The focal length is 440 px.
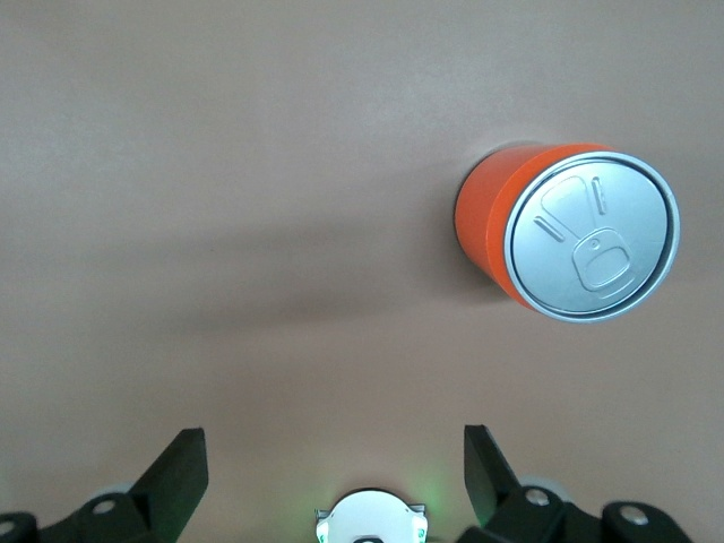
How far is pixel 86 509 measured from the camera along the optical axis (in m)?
0.103

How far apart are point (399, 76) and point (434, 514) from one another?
69.5cm

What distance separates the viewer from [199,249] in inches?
24.80

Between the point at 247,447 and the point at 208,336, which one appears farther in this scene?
the point at 247,447

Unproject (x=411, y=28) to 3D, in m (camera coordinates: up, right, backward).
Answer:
(0.310, 0.059, -0.550)

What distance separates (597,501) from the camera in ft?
2.394

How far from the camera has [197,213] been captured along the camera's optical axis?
0.617 m

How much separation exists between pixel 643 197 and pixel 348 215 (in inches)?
13.84

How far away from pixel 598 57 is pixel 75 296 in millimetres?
804

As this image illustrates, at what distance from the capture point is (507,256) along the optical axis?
41.8 cm

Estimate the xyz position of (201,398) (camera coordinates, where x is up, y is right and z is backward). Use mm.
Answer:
(-199, -259, -693)

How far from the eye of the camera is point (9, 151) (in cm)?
59.7

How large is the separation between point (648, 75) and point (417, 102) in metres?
0.299

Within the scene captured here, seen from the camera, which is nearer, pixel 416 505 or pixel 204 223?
pixel 204 223

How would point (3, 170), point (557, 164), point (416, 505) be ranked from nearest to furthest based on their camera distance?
point (557, 164)
point (3, 170)
point (416, 505)

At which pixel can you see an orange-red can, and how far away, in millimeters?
(566, 231), 409 millimeters

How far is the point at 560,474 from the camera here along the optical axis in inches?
28.24

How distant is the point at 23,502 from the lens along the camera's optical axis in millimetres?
753
